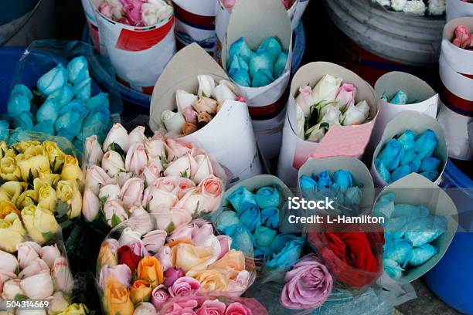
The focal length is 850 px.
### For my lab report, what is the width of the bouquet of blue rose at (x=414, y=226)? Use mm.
127

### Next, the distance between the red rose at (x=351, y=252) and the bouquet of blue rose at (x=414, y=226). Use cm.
13

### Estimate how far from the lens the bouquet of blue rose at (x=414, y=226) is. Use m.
1.29

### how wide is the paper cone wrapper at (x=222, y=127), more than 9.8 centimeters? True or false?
true

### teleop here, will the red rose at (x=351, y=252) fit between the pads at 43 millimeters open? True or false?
false

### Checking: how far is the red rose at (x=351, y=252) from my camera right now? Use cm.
122

